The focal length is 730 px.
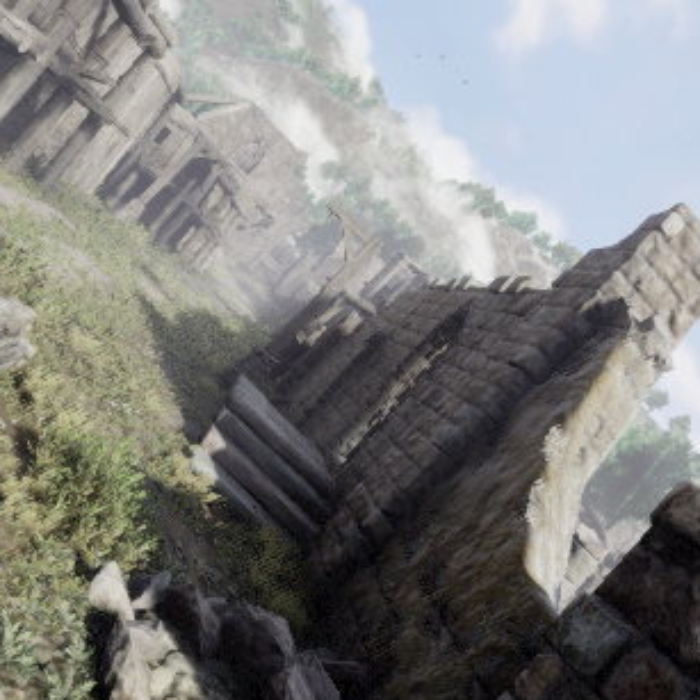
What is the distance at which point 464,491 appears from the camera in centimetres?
854

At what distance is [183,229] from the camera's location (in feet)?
152

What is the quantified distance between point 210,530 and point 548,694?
5080mm

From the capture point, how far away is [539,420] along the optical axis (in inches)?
331

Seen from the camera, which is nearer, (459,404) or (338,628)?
(338,628)

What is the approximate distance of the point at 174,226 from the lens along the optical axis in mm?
34755

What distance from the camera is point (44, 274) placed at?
33.8ft

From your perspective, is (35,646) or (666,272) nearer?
(35,646)

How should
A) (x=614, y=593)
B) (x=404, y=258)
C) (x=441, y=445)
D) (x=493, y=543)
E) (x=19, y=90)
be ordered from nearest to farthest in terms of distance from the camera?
1. (x=614, y=593)
2. (x=493, y=543)
3. (x=441, y=445)
4. (x=19, y=90)
5. (x=404, y=258)

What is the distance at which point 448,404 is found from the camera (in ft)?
33.8

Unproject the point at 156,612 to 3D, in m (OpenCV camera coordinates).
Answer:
(-1.58, 2.14, 6.17)

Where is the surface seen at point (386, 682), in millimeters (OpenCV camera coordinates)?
(350, 3062, 6934)

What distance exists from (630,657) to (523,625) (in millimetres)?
1646

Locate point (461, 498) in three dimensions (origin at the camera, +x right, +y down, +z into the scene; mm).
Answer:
(1295, 1679, 8453)

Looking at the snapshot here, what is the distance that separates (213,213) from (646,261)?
32798 millimetres

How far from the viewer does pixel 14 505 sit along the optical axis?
233 inches

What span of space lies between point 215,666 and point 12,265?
19.8 feet

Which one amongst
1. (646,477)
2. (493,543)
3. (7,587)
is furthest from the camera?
(646,477)

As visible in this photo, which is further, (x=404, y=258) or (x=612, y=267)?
(x=404, y=258)

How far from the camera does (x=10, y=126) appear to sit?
64.7 ft

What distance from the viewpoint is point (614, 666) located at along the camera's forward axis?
443cm

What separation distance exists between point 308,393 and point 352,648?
37.3 ft

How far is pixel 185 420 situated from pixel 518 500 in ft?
19.9
